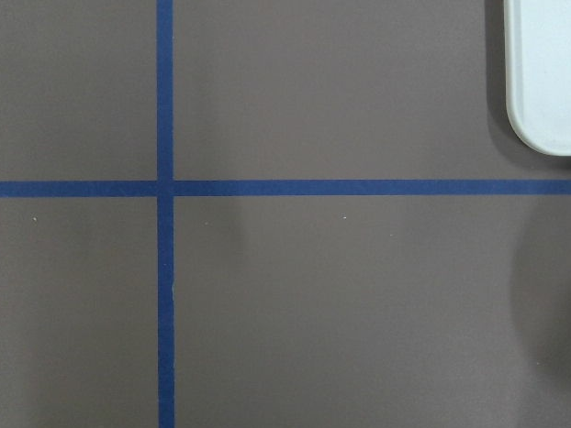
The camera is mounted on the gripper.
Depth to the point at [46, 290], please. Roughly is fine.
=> 26 centimeters.
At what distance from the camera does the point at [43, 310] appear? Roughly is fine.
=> 26 centimeters.
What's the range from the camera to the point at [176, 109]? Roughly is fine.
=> 27 centimeters.
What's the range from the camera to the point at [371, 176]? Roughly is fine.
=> 27 centimeters.
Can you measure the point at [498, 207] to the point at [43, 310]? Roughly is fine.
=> 29 centimeters.
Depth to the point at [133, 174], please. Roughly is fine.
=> 27 centimeters.
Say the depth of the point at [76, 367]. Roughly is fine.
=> 26 centimeters.
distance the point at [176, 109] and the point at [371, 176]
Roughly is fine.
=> 13 centimeters.
